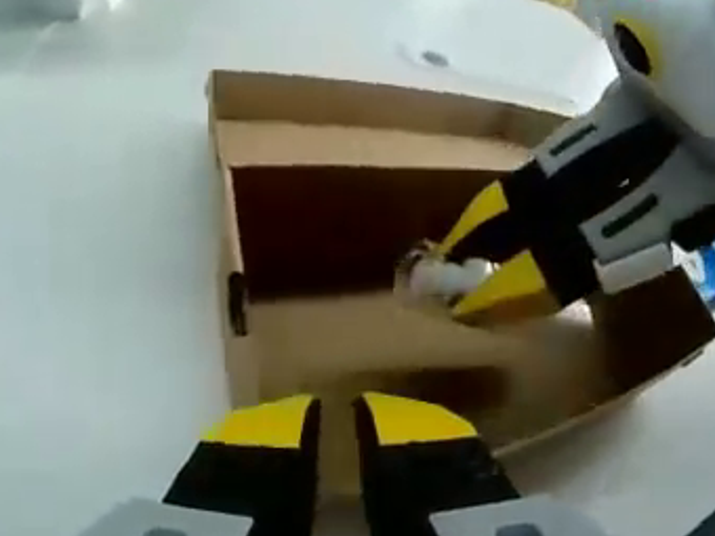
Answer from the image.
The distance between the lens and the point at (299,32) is 0.488 meters.
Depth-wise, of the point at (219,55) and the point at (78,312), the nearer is the point at (78,312).
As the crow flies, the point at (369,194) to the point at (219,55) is 0.291 meters.
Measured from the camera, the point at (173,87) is 0.363 meters away.
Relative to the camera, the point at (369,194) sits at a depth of 0.242 meters.
